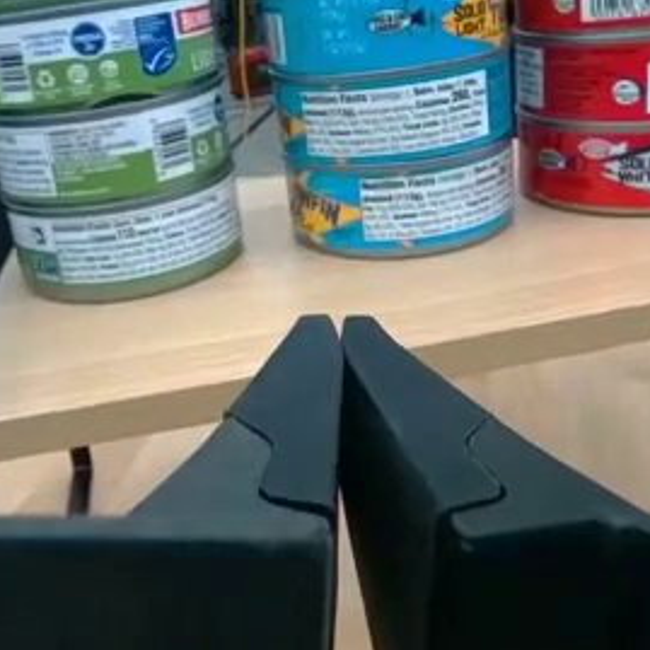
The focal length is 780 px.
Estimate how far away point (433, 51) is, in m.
0.25
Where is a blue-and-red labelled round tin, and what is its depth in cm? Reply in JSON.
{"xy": [407, 13], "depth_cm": 24.8}
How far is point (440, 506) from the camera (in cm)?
6.0
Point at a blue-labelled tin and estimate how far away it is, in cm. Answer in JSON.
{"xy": [407, 209], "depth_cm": 27.2}
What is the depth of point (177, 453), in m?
0.44
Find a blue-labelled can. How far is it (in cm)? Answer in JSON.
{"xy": [407, 114], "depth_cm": 26.0}
